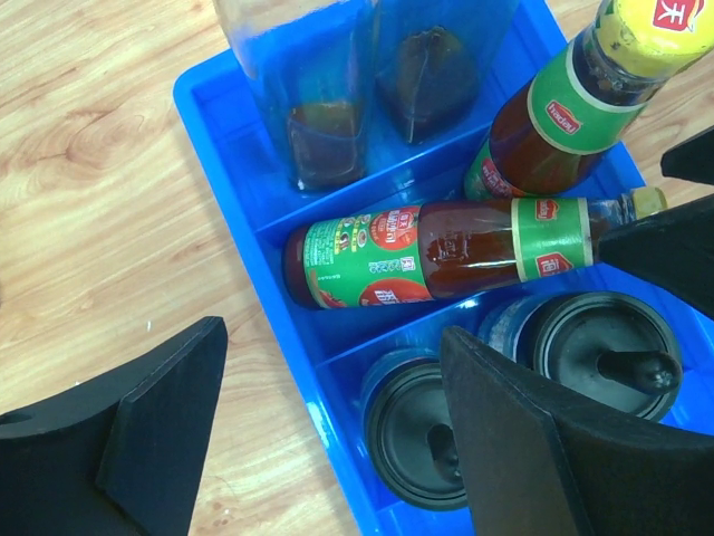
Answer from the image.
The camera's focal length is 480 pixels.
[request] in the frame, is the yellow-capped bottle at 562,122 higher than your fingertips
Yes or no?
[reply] Yes.
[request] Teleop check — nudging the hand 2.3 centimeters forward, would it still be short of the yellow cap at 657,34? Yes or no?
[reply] Yes.
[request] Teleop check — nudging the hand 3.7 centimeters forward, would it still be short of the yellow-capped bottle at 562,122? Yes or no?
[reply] Yes.
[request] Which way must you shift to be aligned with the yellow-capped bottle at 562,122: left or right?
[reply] right
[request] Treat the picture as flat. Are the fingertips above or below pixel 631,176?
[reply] Below.
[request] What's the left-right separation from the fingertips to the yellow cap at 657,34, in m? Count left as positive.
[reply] -0.089
